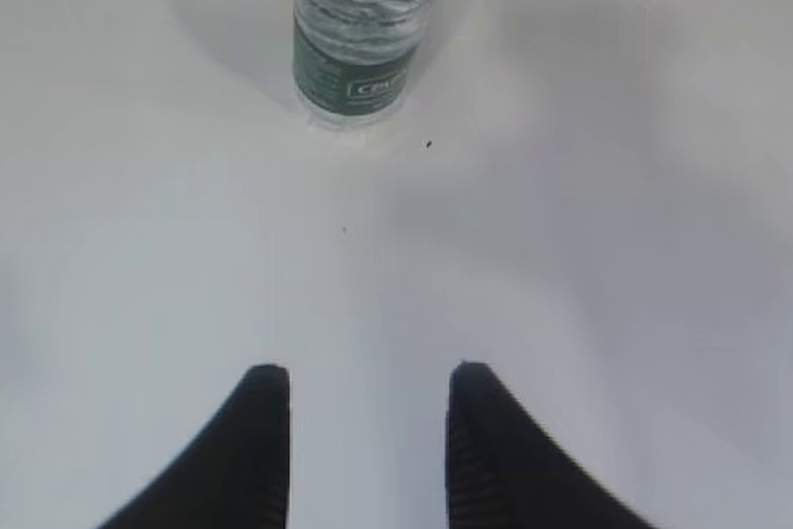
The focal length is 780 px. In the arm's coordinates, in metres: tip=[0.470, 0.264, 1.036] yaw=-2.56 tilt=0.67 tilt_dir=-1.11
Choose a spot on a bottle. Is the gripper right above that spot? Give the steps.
Bottle: at (363, 10)
Spot straight below the gripper: (306, 444)
Offset right in the image ≈ 0.014 m
Offset up in the image ≈ 0.165 m
Image right, in the arm's axes = (cos(yaw), sin(yaw)) = (cos(-2.56), sin(-2.56)) = (-0.836, -0.549)
Image up, in the arm's axes = (-sin(yaw), cos(yaw)) = (0.549, -0.836)
Move = offset right × image right + offset up × image up = 0.014 × (-0.836, -0.549) + 0.165 × (0.549, -0.836) = (0.079, -0.146) m
New position = tip + move = (0.470, 0.264) + (0.079, -0.146) = (0.549, 0.118) m
Length of the move = √(0.079² + (-0.146)²) = 0.166 m
Lined up (within 0.02 m)? 0.166 ≥ 0.02, so no
